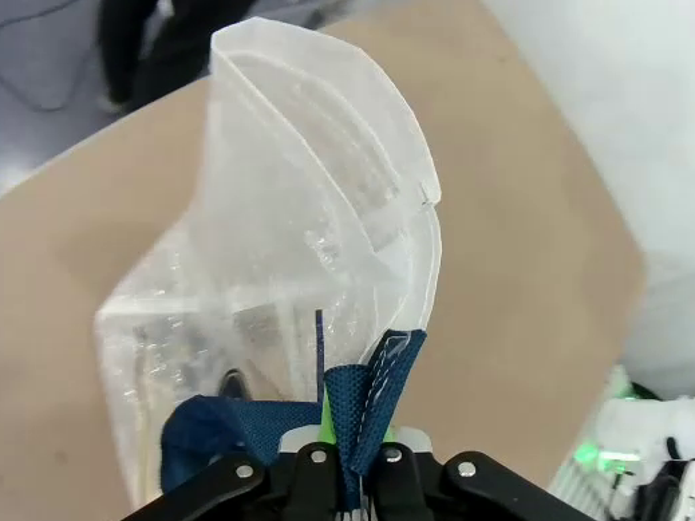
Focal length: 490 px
### Camera distance of pixel [247, 465]?
A) 0.062 m B) 0.039 m C) 0.099 m
C) 0.099 m

### Depth estimate for the navy strap at [376, 391], please.
A) 0.122 m B) 0.498 m C) 0.247 m
A) 0.122 m

### From the viewpoint of this shot, is pixel [624, 172] under 0.64 m away?
A) No B) Yes
A) No

### What is the depth value of pixel [8, 74]?
A) 2.076 m B) 1.079 m
B) 1.079 m

### which one closer to camera, pixel [245, 370] or pixel [680, 296]?
A) pixel [680, 296] B) pixel [245, 370]
B) pixel [245, 370]

